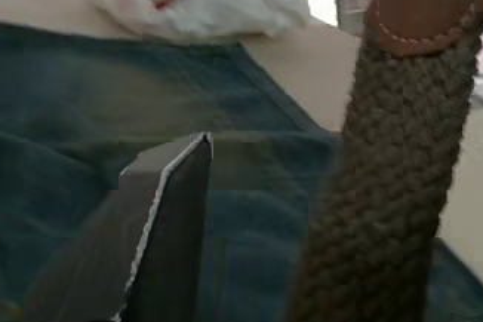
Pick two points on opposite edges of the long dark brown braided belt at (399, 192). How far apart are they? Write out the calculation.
Actual span ~ 2.4 cm
Edge pixels: (332, 178), (445, 203)
Span in pixels = sqrt((445 - 332)**2 + (203 - 178)**2) = 116 px
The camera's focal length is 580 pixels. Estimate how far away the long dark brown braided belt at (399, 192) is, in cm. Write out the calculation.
Depth = focal length * actual span / span in pixels = 580 * 2.4 / 116 = 12.0 cm
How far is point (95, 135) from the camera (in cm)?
34.9
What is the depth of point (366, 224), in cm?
11.4
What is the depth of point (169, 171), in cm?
7.9
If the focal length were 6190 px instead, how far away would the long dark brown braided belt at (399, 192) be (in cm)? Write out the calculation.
Depth = focal length * actual span / span in pixels = 6190 * 2.4 / 116 = 128.1 cm
